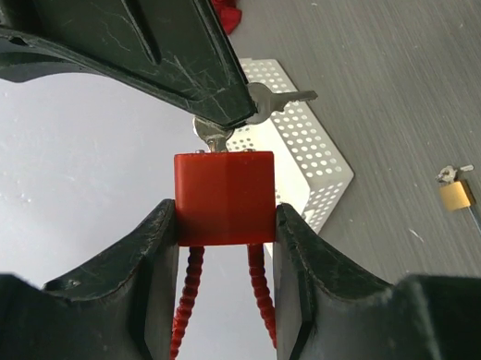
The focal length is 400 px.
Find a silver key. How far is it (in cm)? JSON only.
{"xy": [215, 137], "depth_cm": 13.9}
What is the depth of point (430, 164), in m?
0.427
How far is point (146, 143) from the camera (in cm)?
79.2
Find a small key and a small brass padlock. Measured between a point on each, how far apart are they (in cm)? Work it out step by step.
Small key: at (273, 102), depth ≈ 14.1 cm
Small brass padlock: at (455, 192), depth ≈ 39.1 cm
Difference across the image ≈ 21.4 cm
Depth difference = 39.1 - 14.1 = 25.0 cm
Distance = sqrt(difference across the image^2 + depth difference^2) = sqrt(21.4^2 + 25.0^2) = 32.9 cm
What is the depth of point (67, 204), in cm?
71.7
